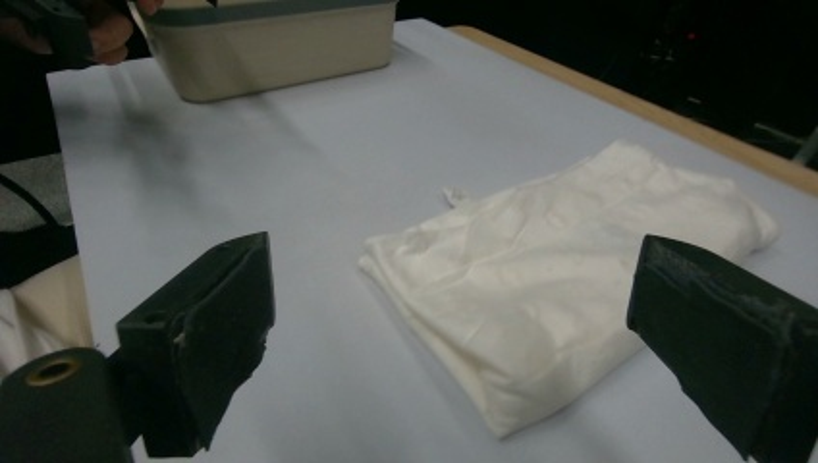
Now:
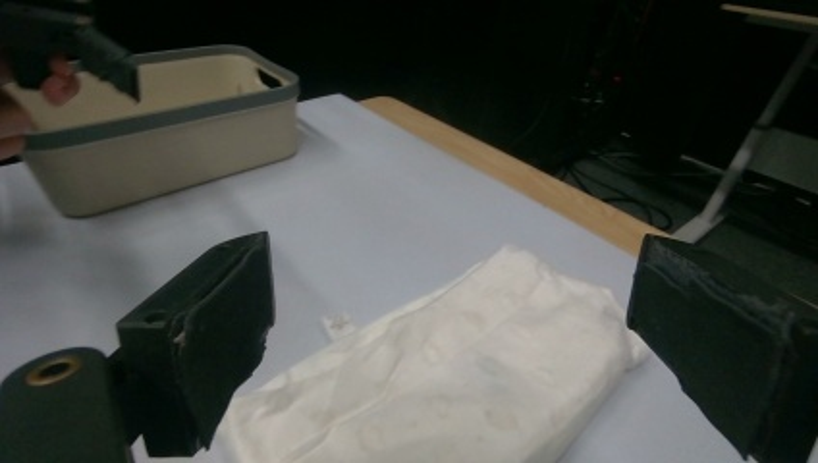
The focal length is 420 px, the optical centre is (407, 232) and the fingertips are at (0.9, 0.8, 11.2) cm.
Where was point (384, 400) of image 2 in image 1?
[516, 251]
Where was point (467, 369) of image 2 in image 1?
[594, 233]
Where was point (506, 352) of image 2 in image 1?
[630, 222]
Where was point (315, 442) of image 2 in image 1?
[457, 276]
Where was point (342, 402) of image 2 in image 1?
[475, 250]
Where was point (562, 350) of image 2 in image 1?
[688, 223]
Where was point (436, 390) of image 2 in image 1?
[566, 246]
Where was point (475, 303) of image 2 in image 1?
[592, 185]
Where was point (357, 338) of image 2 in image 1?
[480, 205]
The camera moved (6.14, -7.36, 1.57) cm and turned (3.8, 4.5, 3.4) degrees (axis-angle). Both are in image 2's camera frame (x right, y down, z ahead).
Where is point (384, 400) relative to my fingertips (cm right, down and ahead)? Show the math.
Same point in image 1: (516, 251)
Lens distortion: small
Without the rotation = (516, 251) rotated by (-3.8, -4.5, -3.4) degrees = (484, 273)
Shift in y = 273 − 400 = -127 px
Pixels from centre = 273 − 232 = 41 px
Depth = (focal length × move down − pixels from centre × move ahead) / shift = (420 × (-7.36) − 41 × 1.57) / (-127) = (-3091.2 − 64.37) / (-127) = -3155.57 / (-127) = 24.8 cm
Right of the camera = (x − centre x) × depth / focal length = (384 − 407) × 24.8 / 420 = -1.4 cm
Down from the camera = (y − centre y) × depth / focal length = (400 − 232) × 24.8 / 420 = 9.9 cm
Offset = (right, down, depth) − fingertips = (-1.4, 9.9, 24.8) − (0.9, 0.8, 11.2) = (-2.3, 9.1, 13.6) cm
Would the fingertips close on that exact spot? no
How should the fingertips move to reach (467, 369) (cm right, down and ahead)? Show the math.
Same point in image 1: (594, 233)
Lens distortion: small
Without the rotation = (594, 233) rotated by (-3.8, -4.5, -3.4) degrees = (557, 251)
Shift in y = 251 − 369 = -118 px
Pixels from centre = 251 − 232 = 19 px
Depth = (focal length × move down − pixels from centre × move ahead) / shift = (420 × (-7.36) − 19 × 1.57) / (-118) = (-3091.2 − 29.83) / (-118) = -3121.03 / (-118) = 26.4 cm
Right of the camera = (x − centre x) × depth / focal length = (467 − 407) × 26.4 / 420 = 3.8 cm
Down from the camera = (y − centre y) × depth / focal length = (369 − 232) × 26.4 / 420 = 8.6 cm
Offset = (right, down, depth) − fingertips = (3.8, 8.6, 26.4) − (0.9, 0.8, 11.2) = (2.9, 7.8, 15.2) cm
Would the fingertips close on that exact spot? no
